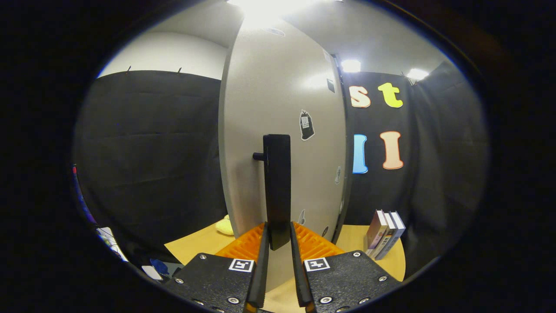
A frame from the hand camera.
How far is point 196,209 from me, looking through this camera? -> 100.2 cm.
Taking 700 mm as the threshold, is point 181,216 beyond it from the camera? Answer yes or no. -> Yes.
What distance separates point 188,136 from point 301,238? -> 124.5 cm.
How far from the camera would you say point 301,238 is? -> 11.0 cm.
